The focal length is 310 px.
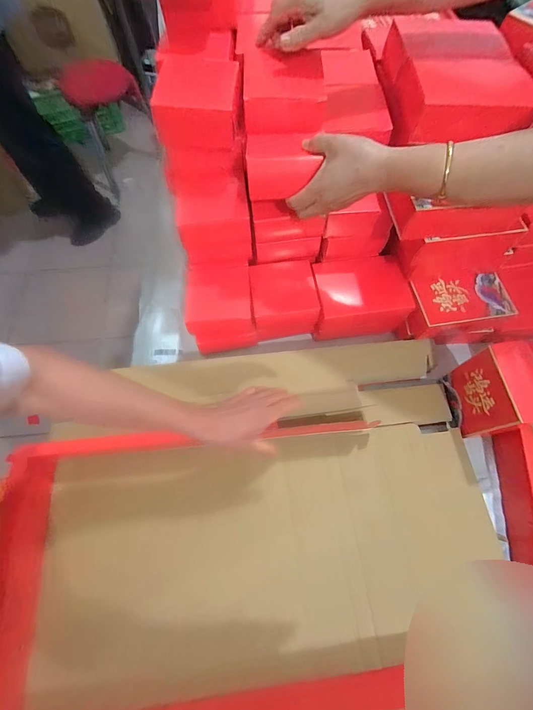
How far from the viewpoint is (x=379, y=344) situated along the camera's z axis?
611mm

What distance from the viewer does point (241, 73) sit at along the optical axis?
50.6cm

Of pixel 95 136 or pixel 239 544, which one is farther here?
pixel 95 136

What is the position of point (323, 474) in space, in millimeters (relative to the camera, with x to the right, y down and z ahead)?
(100, 211, 540)

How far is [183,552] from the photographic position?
0.49 m

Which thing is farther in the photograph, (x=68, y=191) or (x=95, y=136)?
(x=95, y=136)

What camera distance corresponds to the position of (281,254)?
0.60 m

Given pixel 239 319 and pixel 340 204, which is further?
pixel 239 319

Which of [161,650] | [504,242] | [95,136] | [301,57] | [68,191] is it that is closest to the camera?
[161,650]

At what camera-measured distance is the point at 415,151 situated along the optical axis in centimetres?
36.2

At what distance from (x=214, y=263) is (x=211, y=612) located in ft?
1.92

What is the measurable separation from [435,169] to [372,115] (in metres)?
0.24

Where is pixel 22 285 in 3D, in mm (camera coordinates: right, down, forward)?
(-1287, -368, 1619)

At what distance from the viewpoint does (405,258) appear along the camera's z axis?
52.3cm

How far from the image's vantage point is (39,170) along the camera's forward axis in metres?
1.74

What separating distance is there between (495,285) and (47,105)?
279.8 cm

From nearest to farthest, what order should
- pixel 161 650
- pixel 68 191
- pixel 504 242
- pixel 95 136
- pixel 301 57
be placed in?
1. pixel 161 650
2. pixel 301 57
3. pixel 504 242
4. pixel 68 191
5. pixel 95 136

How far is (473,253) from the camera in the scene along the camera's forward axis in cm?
57.4

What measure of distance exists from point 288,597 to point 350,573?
10.5 centimetres

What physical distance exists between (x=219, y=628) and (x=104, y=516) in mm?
247

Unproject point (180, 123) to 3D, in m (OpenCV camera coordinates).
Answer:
(-0.132, -0.355, 0.470)

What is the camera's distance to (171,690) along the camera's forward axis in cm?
42.4

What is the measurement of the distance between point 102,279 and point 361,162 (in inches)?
66.18
